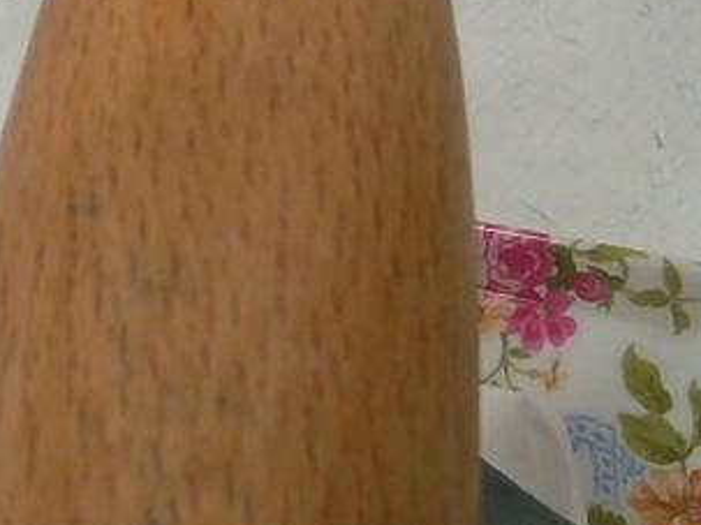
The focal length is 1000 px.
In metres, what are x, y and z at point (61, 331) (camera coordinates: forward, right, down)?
(0.060, -0.018, 0.004)

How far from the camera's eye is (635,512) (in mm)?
215

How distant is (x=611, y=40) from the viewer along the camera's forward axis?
270mm

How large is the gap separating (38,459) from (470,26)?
0.797 ft

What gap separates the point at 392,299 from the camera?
6.5cm

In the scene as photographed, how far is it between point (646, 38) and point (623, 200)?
0.05 m

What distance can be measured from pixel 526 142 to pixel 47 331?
0.699ft

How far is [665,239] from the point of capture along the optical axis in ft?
0.80

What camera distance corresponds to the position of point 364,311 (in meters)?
0.06

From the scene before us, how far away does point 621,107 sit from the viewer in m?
0.26

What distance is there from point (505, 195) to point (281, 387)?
203 millimetres

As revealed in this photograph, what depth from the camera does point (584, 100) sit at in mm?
263

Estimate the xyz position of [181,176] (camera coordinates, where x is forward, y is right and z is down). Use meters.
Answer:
(0.065, -0.011, -0.006)

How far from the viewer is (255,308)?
2.38 inches

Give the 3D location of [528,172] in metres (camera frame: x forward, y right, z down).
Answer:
(0.256, 0.045, -0.023)

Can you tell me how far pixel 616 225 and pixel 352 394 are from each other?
7.82 inches

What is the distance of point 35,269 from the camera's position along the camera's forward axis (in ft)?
0.21
